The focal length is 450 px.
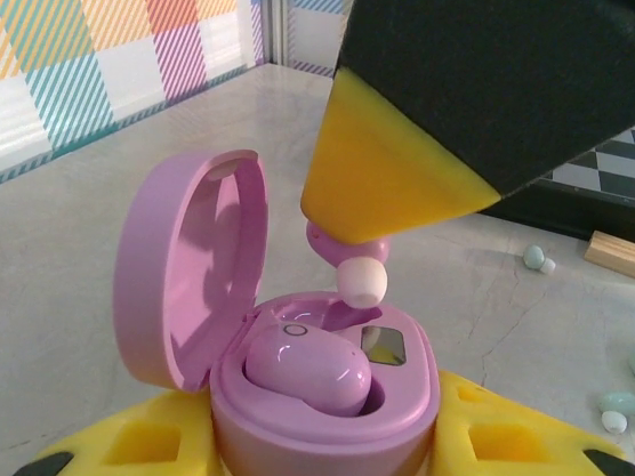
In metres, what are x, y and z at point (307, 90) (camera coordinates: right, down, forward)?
(-0.014, -0.213, 0.647)

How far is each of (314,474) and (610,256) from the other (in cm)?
38.2

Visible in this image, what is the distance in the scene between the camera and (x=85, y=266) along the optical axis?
348 millimetres

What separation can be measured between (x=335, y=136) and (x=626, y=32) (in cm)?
4.5

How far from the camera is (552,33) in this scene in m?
0.063

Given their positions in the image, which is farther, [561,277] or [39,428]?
[561,277]

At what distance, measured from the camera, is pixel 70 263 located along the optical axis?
35.1cm

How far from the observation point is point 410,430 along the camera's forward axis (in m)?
0.065

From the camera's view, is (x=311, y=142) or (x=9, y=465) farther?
(x=311, y=142)

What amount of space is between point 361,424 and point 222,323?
4.3 cm

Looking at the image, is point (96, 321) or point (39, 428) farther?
point (96, 321)

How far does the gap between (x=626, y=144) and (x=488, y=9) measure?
49.4 cm

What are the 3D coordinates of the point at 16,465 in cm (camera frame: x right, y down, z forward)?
(-15.5, 11.7, 23.1)

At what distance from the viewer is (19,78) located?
0.451m

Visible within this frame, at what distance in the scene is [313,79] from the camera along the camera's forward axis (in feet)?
2.254

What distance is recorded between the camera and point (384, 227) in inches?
3.47

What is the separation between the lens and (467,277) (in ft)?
1.155

